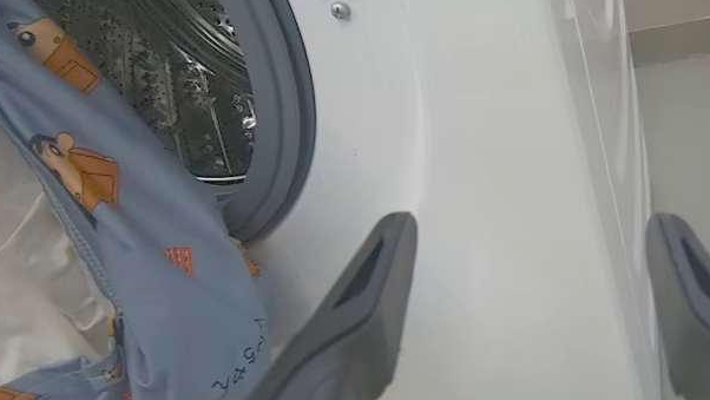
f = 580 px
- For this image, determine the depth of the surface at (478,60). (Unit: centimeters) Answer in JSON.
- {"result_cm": 23.7}
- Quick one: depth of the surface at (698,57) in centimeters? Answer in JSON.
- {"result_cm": 80.5}
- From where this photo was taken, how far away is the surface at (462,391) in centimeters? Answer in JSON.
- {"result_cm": 40.5}
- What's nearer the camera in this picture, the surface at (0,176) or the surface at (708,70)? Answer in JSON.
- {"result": "surface at (0,176)"}
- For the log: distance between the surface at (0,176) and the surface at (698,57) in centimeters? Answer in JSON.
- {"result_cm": 87.6}
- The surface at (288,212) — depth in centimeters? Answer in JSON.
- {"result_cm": 37.9}
